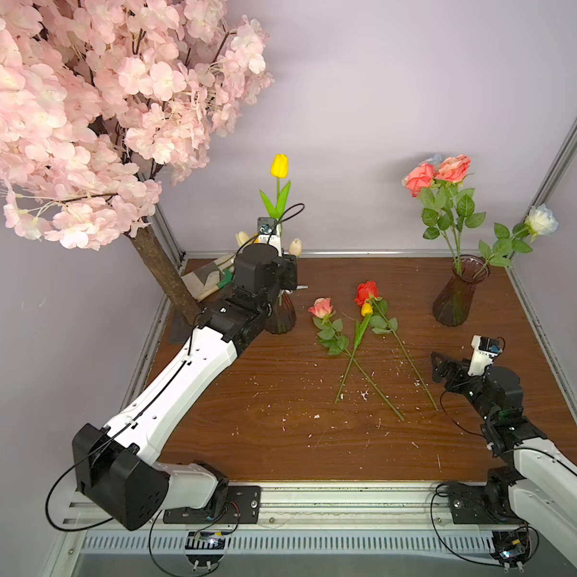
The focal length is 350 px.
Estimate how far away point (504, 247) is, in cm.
84.6
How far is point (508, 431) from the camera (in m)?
0.63
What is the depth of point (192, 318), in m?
1.01
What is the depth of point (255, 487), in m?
0.77
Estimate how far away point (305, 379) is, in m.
0.94
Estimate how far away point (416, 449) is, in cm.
82.4
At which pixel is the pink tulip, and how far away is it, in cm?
(351, 357), 96.9 cm
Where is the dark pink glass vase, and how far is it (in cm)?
(452, 306), 101.7 cm
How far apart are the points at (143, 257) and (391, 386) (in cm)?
69.6
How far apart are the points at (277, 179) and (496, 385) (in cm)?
57.2
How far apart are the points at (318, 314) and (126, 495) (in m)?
0.70
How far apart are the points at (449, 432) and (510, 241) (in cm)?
49.4
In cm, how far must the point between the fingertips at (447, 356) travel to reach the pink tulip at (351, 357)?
25.4
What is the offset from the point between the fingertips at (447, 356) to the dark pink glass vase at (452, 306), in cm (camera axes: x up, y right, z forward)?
11.4, 6.7, 15.2
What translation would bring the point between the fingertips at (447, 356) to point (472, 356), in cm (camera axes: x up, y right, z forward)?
2.0, 1.9, -9.8
